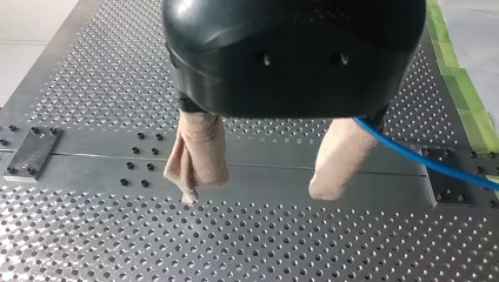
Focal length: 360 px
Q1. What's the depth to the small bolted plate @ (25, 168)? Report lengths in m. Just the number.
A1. 0.532

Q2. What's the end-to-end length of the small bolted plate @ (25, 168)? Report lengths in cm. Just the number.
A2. 9.8

